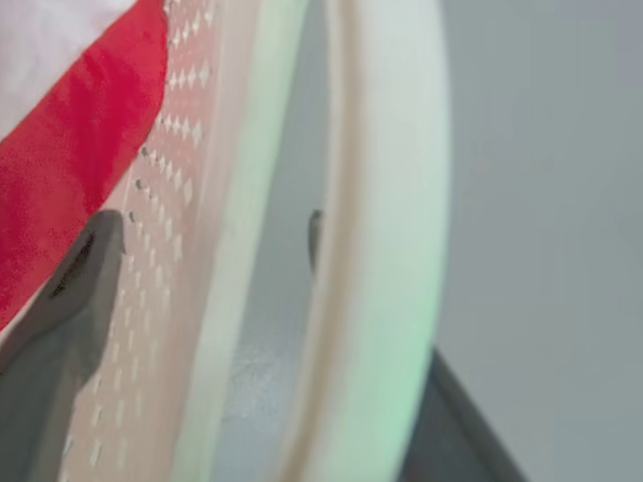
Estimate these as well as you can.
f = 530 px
In this photo, of the surface at (540, 117) and the surface at (15, 197), the more distant one is the surface at (540, 117).
From where the picture was taken, the surface at (489, 172) is about 29.3 cm away.
The distance separating the surface at (26, 128) and the surface at (572, 71) is roughly 27.0 cm.
The range from the camera to the surface at (572, 71) is 30.0 cm.
